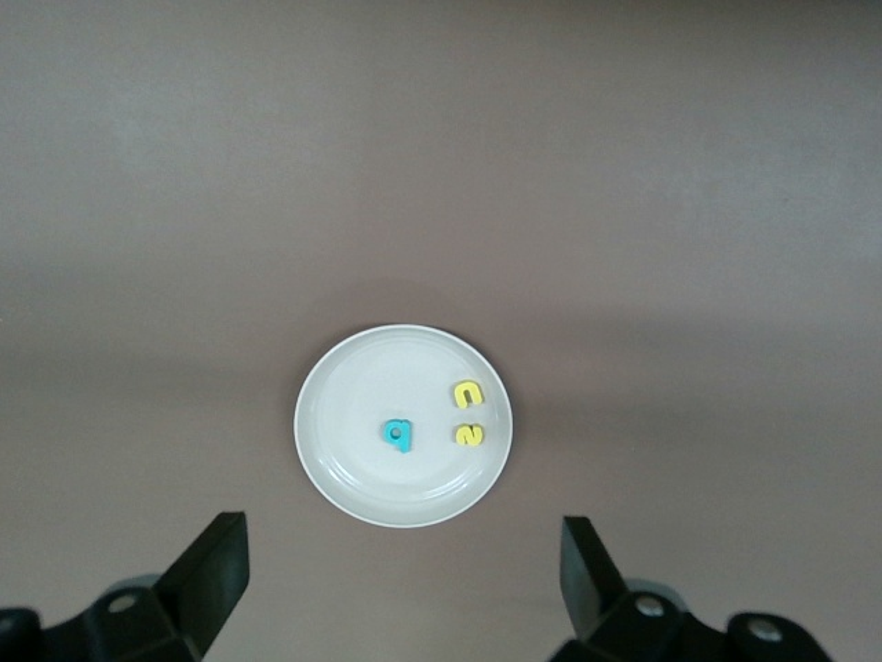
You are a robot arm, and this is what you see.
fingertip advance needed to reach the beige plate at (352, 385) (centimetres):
33.2
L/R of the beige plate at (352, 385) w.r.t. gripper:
left
